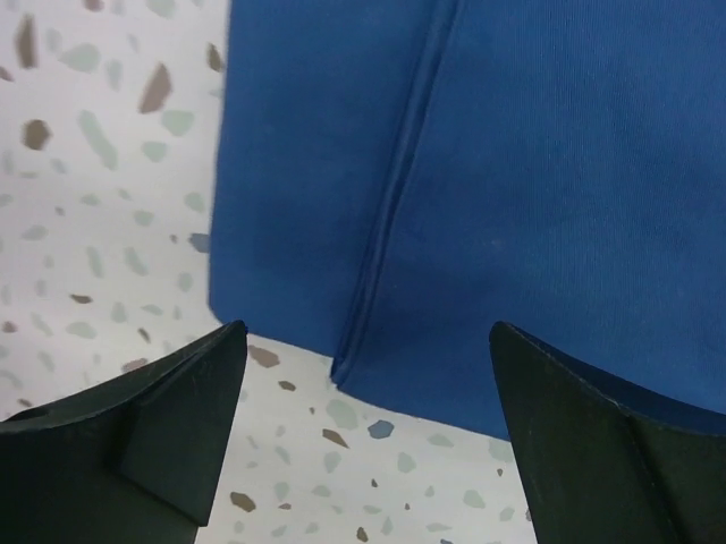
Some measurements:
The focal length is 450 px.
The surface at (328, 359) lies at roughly 25.4 centimetres from the camera.
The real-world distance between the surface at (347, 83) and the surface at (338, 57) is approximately 1.0 centimetres.
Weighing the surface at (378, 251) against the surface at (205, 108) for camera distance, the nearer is the surface at (378, 251).
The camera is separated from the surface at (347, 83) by 17.3 centimetres.
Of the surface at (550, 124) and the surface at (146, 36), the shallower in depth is the surface at (550, 124).
